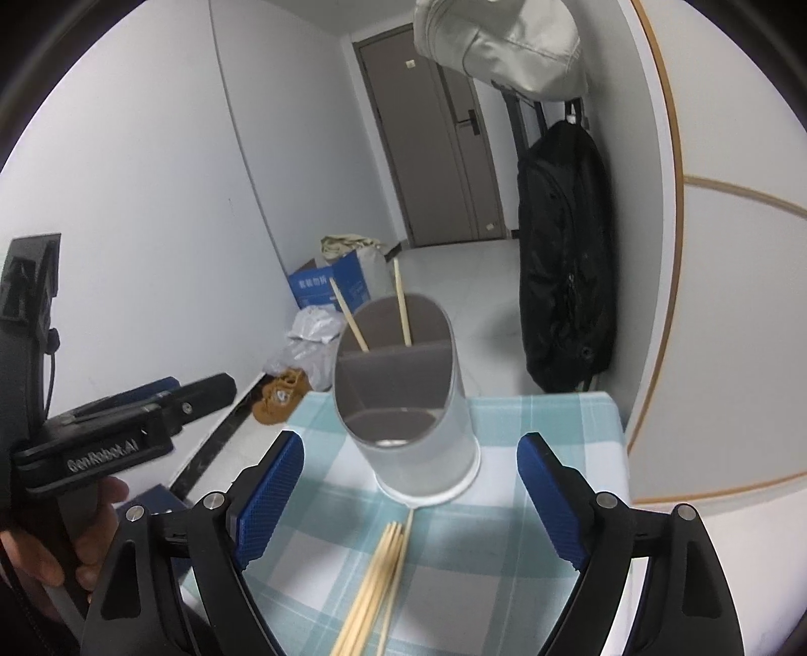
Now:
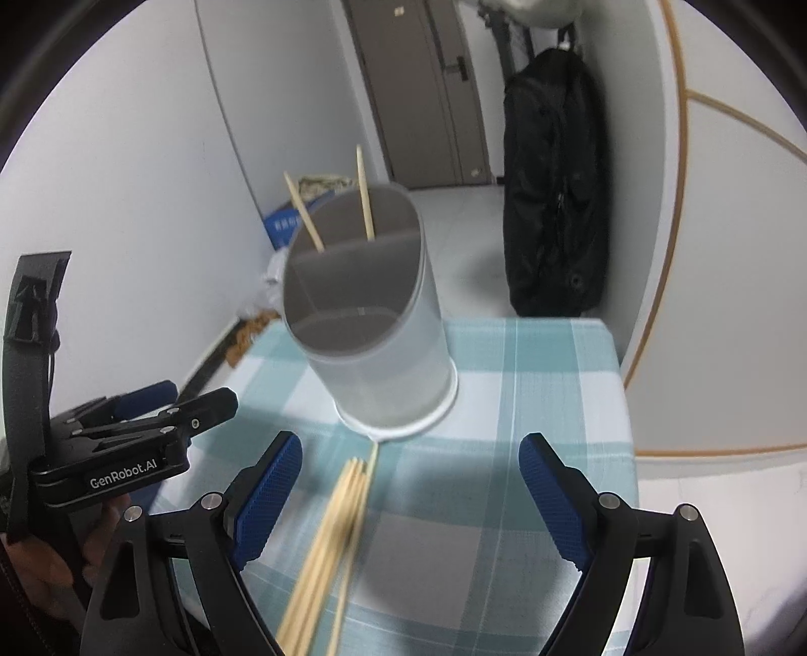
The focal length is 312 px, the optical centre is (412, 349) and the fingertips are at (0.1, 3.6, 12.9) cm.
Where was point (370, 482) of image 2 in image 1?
[408, 542]
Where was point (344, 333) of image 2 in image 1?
[388, 426]
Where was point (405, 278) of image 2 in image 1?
[441, 383]
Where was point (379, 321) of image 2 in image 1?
[419, 417]
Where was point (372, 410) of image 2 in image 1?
[410, 484]
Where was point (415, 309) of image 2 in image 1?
[449, 407]
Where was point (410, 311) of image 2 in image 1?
[446, 410]
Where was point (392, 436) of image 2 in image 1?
[425, 504]
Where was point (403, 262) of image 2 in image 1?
[438, 367]
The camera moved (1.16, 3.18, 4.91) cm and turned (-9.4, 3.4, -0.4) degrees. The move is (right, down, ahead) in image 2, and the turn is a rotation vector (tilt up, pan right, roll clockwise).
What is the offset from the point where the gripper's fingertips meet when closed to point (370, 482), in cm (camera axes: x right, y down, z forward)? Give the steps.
Match in image 1: (408, 542)
Lens distortion: too large to triangulate
Depth by eye ≈ 22.7 cm
Right of the camera ≈ -3.3 cm
Down from the camera ≈ 10.4 cm
From the fingertips = (right, down, depth) − fingertips = (-3.3, 10.4, 22.7) − (0.1, 3.6, 12.9) = (-3.4, 6.8, 9.8) cm
Between the fingers? no
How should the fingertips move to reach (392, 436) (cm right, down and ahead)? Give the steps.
Match in image 1: (425, 504)
Lens distortion: too large to triangulate
Depth by eye ≈ 24.4 cm
Right of the camera ≈ -1.7 cm
Down from the camera ≈ 7.0 cm
From the fingertips = (right, down, depth) − fingertips = (-1.7, 7.0, 24.4) − (0.1, 3.6, 12.9) = (-1.8, 3.4, 11.5) cm
Between the fingers? no
